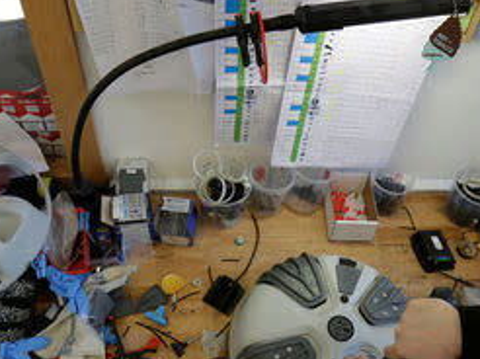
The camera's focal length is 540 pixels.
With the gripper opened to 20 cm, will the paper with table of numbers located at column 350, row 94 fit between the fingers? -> No
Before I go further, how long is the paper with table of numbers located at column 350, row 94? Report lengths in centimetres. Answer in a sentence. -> It measures roughly 44.5 cm.
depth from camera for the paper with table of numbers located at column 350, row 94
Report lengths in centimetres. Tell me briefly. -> Maybe 116.0 cm.
